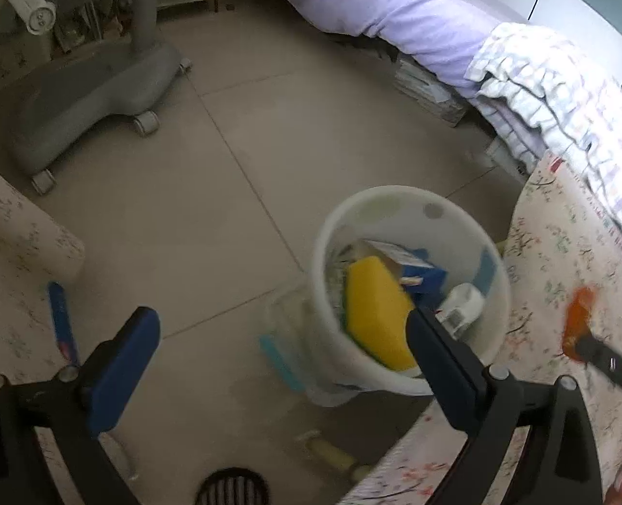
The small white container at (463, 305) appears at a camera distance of 242mm.
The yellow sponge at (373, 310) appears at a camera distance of 189mm.
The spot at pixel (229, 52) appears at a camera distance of 842mm.
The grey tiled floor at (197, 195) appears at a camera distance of 571mm.
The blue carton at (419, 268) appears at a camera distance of 248mm.
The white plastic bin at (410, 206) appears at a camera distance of 282mm.
